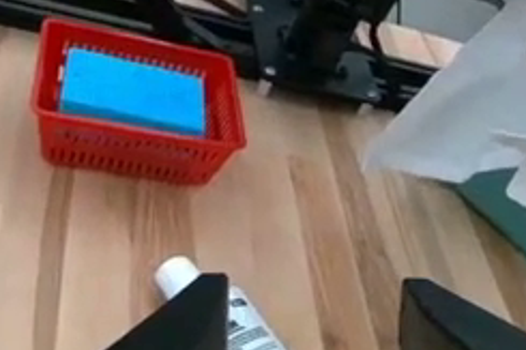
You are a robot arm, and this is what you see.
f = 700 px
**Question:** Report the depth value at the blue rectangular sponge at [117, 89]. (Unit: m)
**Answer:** 0.504 metres

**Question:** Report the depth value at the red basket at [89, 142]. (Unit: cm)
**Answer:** 49.2 centimetres

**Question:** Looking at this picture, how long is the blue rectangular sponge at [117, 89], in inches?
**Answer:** 4.1 inches

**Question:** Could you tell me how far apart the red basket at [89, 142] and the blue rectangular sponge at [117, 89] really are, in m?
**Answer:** 0.045 metres

